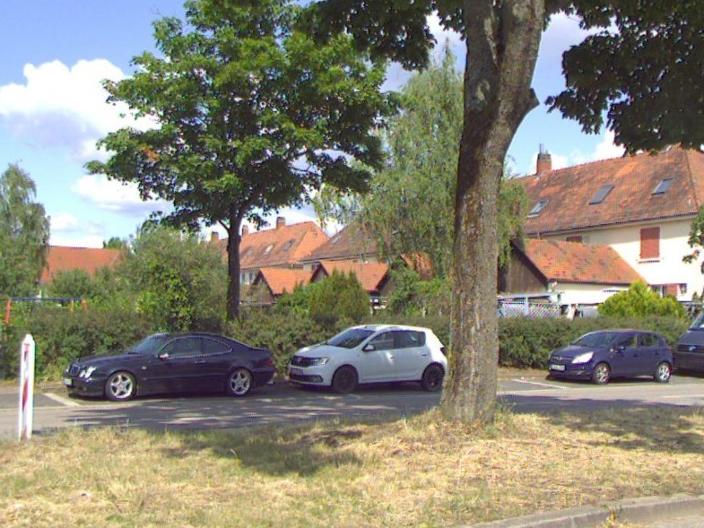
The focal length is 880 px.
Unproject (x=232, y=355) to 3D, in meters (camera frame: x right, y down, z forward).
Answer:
(-2.61, 1.90, 18.95)

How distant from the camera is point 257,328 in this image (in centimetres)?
2218

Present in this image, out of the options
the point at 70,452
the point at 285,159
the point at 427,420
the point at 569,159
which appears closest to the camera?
the point at 70,452

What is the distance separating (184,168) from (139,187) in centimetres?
312

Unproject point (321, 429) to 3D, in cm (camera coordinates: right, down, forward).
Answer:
(-32, 161, 886)

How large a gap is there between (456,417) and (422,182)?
29978mm

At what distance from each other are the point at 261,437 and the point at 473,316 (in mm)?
2446

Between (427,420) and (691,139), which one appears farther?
(691,139)

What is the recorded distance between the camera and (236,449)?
7738mm

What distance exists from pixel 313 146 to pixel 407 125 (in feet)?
55.9

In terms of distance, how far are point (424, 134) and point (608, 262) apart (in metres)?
11.9

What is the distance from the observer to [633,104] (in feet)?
40.4

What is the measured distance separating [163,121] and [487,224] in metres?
14.0

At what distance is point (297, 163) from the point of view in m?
23.8

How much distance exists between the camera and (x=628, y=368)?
90.0 feet

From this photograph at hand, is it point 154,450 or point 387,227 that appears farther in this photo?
point 387,227

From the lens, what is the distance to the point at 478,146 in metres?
9.02

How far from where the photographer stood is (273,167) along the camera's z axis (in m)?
21.7

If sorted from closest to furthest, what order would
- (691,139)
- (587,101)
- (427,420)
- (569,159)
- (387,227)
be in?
(427,420), (691,139), (587,101), (387,227), (569,159)

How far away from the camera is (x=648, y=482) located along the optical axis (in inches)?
268

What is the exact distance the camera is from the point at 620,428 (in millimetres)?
9559

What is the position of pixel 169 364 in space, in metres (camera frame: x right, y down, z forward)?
(-3.78, 1.99, 17.97)

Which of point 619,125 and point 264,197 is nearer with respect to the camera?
point 619,125
